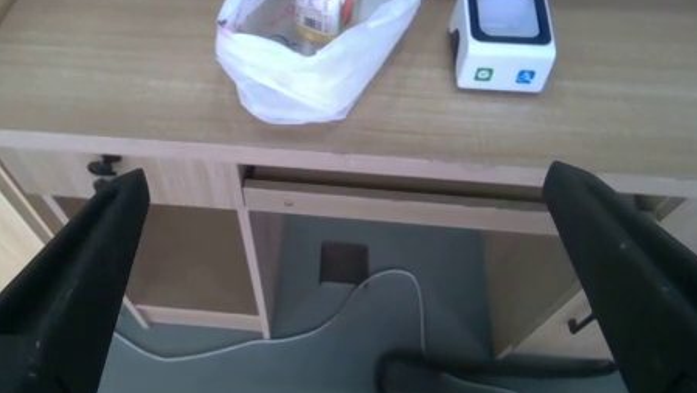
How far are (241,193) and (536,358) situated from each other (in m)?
0.813

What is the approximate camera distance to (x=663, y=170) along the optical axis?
20.97 inches

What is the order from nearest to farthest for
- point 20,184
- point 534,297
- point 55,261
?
point 55,261
point 20,184
point 534,297

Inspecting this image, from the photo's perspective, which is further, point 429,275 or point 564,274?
point 429,275

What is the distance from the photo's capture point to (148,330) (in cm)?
108.6

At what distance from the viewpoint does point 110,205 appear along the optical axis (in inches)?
4.23

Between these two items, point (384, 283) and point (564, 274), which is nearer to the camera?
point (564, 274)

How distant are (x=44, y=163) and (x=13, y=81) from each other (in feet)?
0.310

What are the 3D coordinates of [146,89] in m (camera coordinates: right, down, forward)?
(-0.218, -0.115, 0.540)

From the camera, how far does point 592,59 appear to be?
620mm

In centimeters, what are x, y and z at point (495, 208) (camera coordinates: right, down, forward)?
(16.2, 1.5, 60.2)

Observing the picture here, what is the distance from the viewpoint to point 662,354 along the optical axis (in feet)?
0.304

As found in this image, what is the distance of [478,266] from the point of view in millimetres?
1245

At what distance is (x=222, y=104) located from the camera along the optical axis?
1.759 feet

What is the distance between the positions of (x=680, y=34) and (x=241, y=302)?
2.679ft

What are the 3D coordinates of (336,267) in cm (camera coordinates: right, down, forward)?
(-3.4, 16.7, 120.4)

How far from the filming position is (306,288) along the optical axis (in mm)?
1169

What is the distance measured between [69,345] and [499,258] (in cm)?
113.0

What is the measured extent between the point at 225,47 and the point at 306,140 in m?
0.118

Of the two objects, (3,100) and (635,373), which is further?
(3,100)

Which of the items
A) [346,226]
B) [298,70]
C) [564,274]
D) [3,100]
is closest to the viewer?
[298,70]

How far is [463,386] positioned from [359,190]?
669 millimetres

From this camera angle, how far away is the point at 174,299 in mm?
1011
